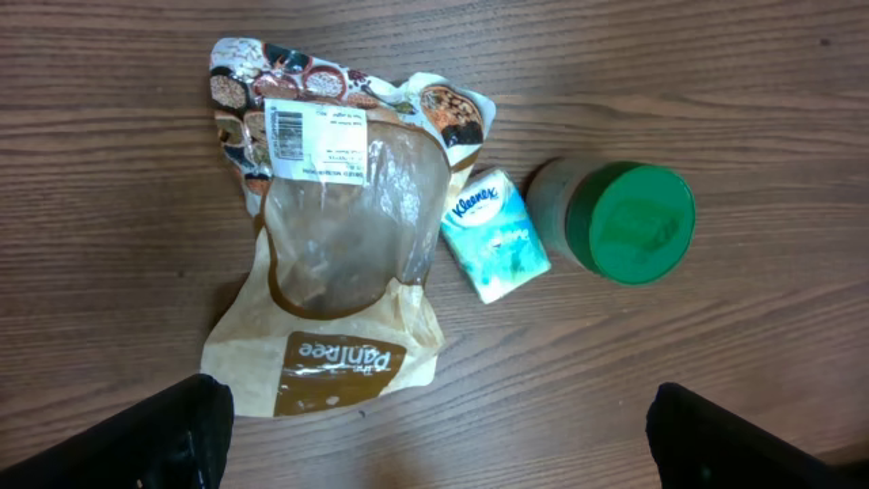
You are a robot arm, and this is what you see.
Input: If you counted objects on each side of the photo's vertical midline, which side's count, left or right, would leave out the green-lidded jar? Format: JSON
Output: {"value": "left"}
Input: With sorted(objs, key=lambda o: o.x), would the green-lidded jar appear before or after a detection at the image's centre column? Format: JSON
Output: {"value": "after"}
